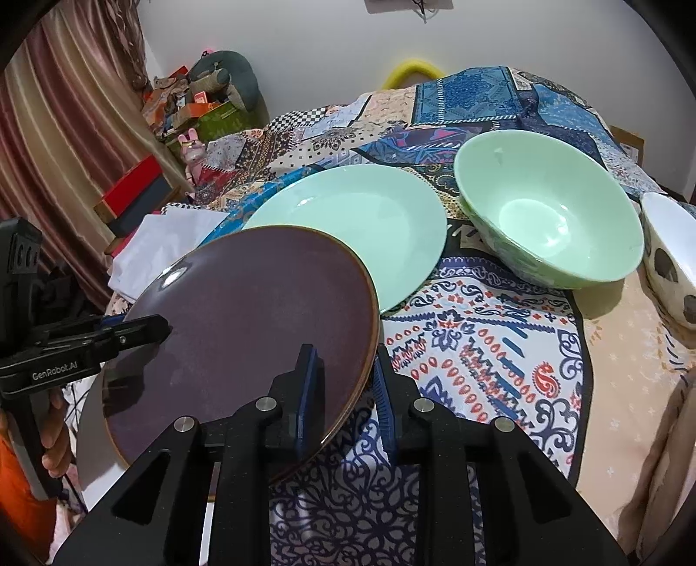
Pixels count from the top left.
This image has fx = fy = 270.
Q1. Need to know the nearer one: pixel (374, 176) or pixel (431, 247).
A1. Pixel (431, 247)

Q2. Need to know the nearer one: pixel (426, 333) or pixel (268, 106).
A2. Pixel (426, 333)

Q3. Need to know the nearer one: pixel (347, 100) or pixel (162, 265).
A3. Pixel (162, 265)

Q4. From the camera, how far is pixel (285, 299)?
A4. 16.5 cm

